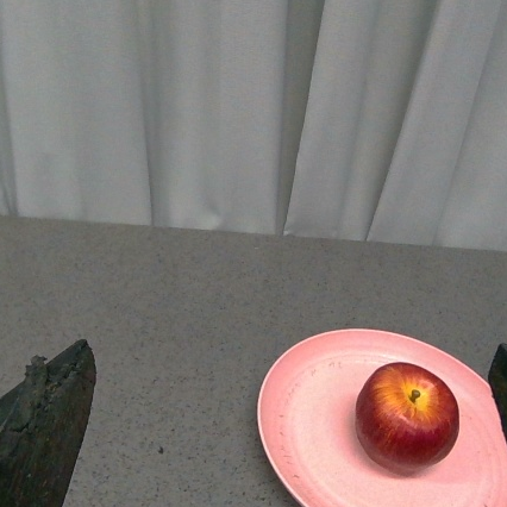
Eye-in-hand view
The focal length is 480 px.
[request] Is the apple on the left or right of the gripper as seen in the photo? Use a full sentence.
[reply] Horizontally, the apple is offset from the gripper to the right.
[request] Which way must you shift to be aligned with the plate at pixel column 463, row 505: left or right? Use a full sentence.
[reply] To center on the plate at pixel column 463, row 505, the arm must translate right.
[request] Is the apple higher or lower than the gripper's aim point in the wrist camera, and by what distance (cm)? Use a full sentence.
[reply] In the eye-in-hand camera, the up/down gap between the gripper's aim and the apple is 20.4 centimeters down.
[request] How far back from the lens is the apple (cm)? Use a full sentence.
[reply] The apple sits 35.9 centimeters from the camera.
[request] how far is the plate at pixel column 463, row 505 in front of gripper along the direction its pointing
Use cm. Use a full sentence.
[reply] Only counting the approach direction, the plate at pixel column 463, row 505 is forward of the fingertip plane by 14.8 centimeters.
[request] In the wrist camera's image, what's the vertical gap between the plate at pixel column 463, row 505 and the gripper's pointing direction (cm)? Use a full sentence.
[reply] From the hand camera's perspective, the plate at pixel column 463, row 505 is offset from the gripper centerline by 27.4 centimeters down.
